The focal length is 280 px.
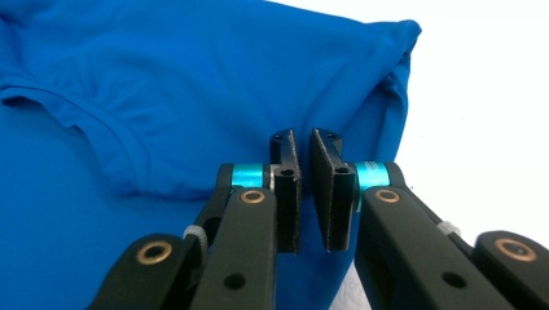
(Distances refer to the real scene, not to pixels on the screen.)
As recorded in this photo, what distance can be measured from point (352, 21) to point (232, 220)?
133 millimetres

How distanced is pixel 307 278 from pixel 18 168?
166 mm

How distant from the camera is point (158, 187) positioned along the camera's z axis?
12.0 centimetres

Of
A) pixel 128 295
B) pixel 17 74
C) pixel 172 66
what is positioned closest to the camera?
pixel 128 295

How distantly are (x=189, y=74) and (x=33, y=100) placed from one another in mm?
108

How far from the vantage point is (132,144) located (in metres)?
0.14

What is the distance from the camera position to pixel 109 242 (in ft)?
0.39

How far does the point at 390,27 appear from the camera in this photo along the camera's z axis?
0.14 metres

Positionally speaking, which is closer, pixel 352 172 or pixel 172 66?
pixel 352 172

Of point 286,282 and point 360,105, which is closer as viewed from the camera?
point 286,282

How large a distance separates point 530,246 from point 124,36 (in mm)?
221

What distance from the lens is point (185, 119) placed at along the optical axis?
0.15m

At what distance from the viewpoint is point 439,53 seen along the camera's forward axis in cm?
14.8

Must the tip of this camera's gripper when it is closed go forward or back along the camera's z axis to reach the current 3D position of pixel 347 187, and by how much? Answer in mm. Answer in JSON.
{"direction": "back", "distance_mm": 32}

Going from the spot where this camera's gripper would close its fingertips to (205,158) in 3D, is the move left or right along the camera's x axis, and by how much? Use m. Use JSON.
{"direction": "left", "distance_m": 0.041}

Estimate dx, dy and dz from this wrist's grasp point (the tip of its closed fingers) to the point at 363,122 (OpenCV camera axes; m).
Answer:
(0.030, -0.021, 0.010)

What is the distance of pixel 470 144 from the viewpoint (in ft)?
0.40

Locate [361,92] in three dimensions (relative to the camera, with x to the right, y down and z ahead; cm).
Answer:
(3.7, -2.6, 11.9)

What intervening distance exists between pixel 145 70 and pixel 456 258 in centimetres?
17.8

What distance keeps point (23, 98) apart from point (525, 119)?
278 millimetres

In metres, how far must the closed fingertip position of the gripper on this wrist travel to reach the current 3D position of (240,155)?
0.03

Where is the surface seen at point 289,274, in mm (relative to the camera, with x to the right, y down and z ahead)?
(5, 41, 96)

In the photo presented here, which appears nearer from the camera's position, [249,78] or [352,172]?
[352,172]

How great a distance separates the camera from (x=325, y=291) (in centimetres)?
9.3

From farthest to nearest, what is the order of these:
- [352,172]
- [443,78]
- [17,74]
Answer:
[17,74] → [443,78] → [352,172]

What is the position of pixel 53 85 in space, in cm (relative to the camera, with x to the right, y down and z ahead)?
(-14.0, -4.4, 17.7)

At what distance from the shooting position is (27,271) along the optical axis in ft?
0.38
